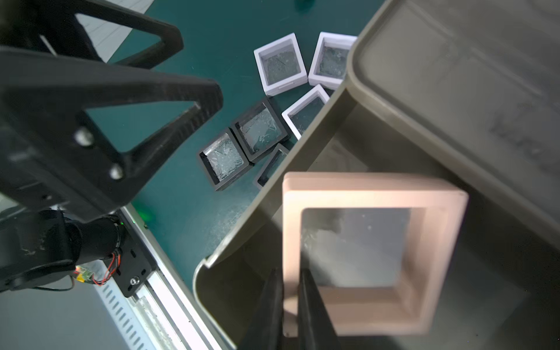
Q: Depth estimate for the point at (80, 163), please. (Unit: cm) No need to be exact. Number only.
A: 8
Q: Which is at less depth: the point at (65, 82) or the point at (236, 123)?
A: point at (65, 82)
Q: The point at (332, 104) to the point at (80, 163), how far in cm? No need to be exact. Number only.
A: 12
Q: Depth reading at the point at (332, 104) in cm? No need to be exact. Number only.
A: 10
